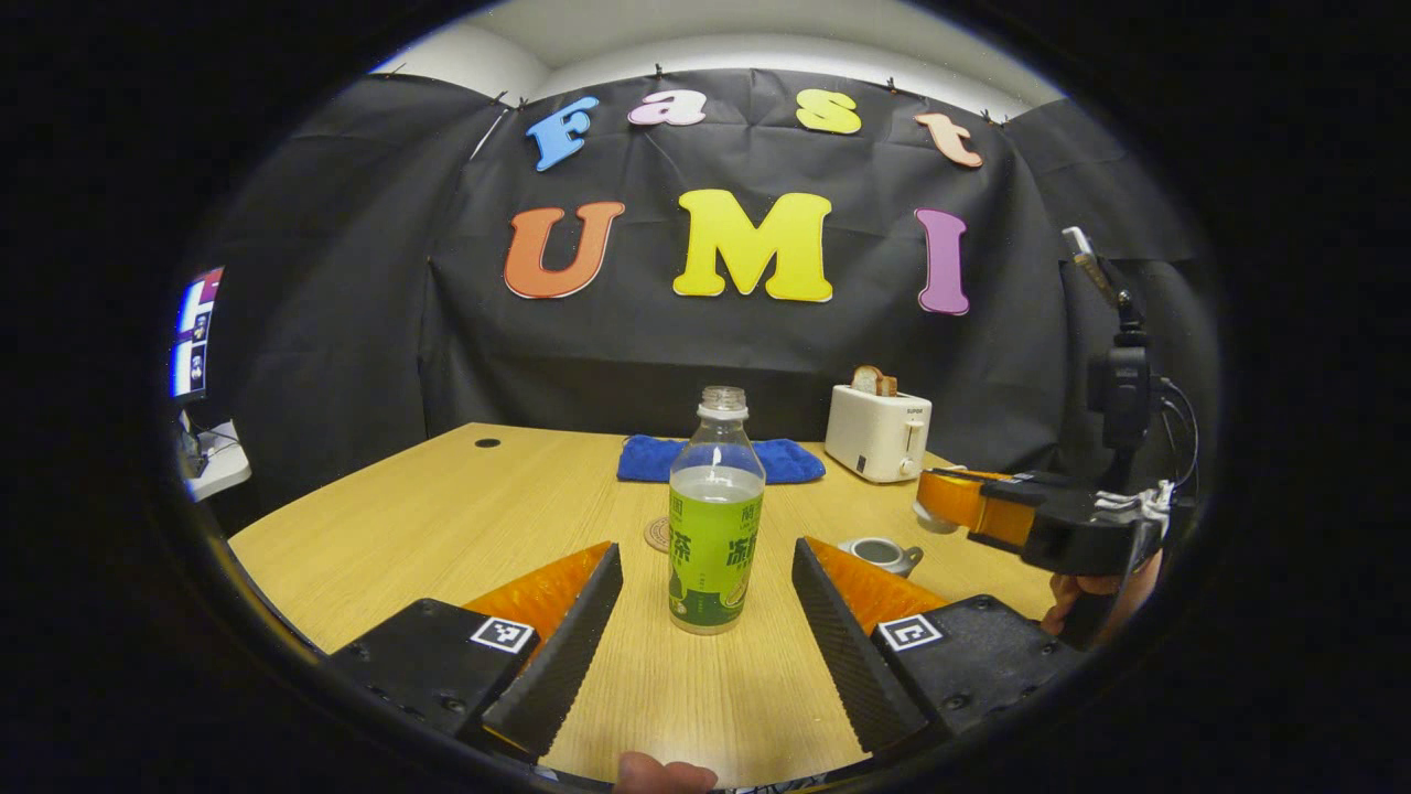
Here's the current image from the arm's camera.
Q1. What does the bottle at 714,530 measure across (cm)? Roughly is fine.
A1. About 5 cm across.

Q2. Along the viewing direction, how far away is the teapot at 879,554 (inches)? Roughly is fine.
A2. Estimated at 9 in.

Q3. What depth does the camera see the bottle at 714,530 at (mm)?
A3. The bottle at 714,530 sits about 175 mm away.

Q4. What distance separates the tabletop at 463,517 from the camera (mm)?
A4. 314 mm or so.

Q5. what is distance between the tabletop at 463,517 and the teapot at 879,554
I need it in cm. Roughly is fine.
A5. Close to 42 cm.

